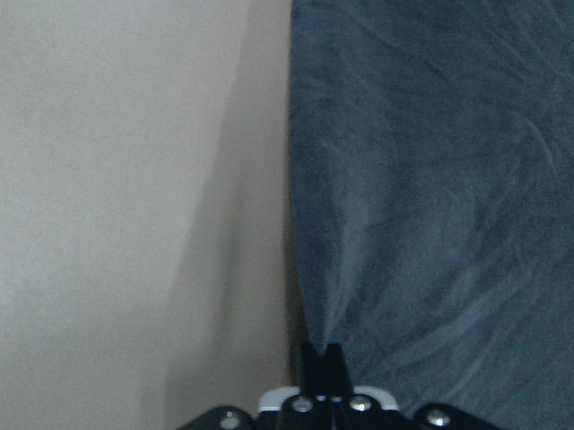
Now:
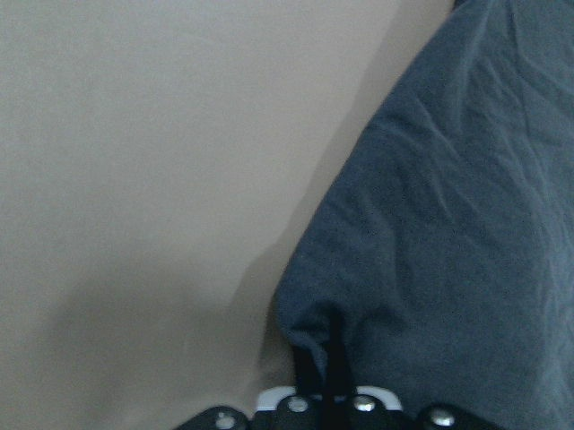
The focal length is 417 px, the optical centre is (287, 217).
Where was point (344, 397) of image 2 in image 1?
on the gripper
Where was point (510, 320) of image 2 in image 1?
out of view
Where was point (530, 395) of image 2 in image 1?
out of view
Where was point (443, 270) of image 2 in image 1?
out of view
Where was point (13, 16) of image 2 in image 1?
out of view
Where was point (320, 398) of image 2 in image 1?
on the gripper
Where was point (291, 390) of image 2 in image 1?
on the gripper
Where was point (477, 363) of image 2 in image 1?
out of view
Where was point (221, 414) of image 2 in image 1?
on the gripper
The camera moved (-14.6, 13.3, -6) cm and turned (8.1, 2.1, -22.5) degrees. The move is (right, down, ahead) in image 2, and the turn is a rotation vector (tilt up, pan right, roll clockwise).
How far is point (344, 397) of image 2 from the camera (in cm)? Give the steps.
Match in image 1: it moves with the camera, so can't triangulate
Depth ≈ 11.8 cm
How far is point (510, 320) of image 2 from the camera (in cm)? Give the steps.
Match in image 1: out of view, so can't triangulate
Depth ≈ 20.5 cm
